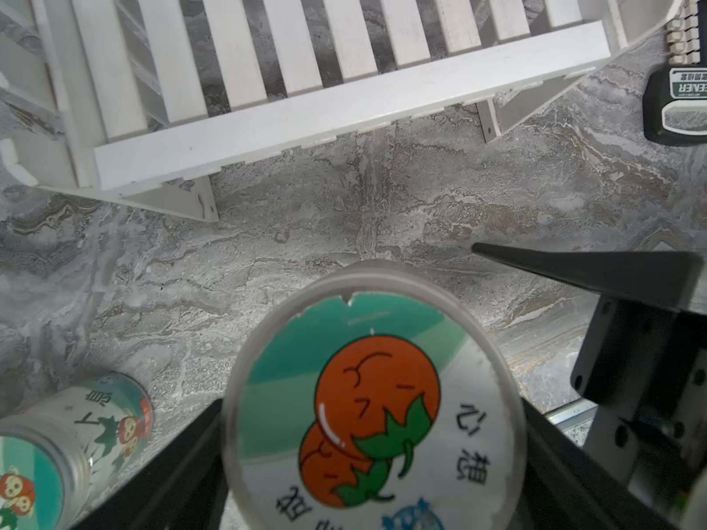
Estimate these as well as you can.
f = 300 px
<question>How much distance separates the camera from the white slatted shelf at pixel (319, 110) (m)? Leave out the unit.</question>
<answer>0.145</answer>
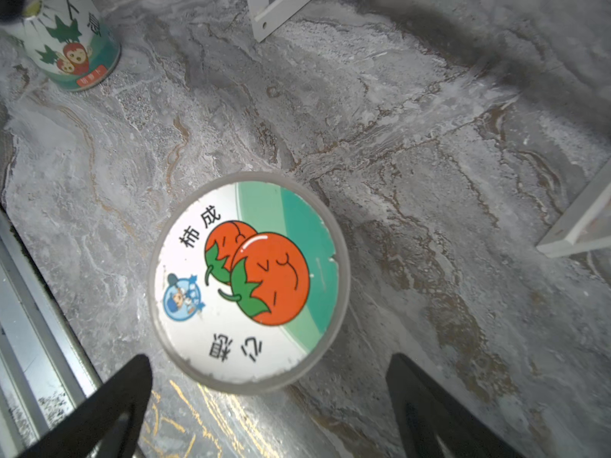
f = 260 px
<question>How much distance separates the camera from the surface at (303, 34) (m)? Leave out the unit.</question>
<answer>0.259</answer>
